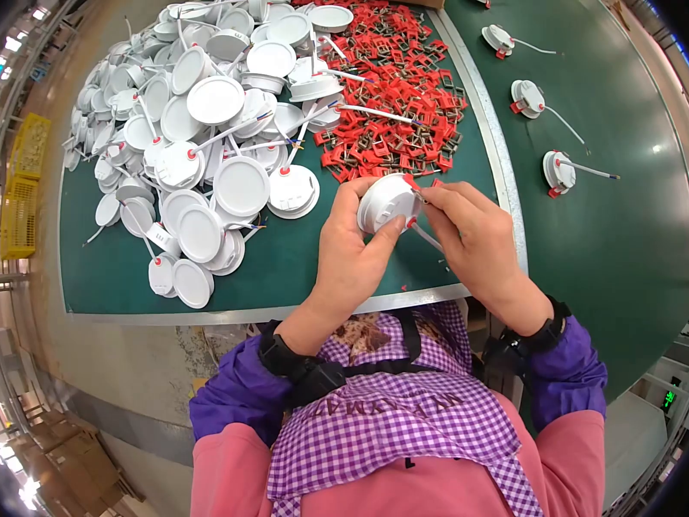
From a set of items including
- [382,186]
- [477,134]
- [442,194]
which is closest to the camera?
[442,194]

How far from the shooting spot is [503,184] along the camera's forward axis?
0.322 m

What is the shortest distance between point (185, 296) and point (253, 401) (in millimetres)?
184

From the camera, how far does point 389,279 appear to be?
1.097ft

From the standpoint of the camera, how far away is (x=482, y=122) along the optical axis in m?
0.321

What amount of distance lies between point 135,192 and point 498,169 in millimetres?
574

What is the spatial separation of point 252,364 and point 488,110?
18.60 inches

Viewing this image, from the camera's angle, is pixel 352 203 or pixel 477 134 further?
pixel 477 134

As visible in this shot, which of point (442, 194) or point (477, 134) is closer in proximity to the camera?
point (442, 194)

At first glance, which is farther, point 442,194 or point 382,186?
point 382,186

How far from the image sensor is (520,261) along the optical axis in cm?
32.8

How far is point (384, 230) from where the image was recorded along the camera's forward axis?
0.243 meters

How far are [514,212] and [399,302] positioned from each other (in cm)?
21.8

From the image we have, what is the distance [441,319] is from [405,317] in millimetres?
101

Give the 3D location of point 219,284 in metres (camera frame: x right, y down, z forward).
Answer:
(-0.173, 0.037, 0.337)

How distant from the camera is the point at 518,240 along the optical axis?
0.328 m

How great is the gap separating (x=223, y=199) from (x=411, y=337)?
0.294m

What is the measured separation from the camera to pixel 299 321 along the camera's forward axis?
0.240 metres

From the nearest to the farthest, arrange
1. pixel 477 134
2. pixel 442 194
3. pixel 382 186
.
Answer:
pixel 442 194, pixel 382 186, pixel 477 134

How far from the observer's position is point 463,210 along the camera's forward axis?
0.624ft

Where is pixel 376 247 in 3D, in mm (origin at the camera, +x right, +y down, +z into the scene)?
(28, -10, 231)

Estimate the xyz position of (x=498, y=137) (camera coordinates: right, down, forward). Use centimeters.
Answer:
(23.7, -18.2, 32.3)

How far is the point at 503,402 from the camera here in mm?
204
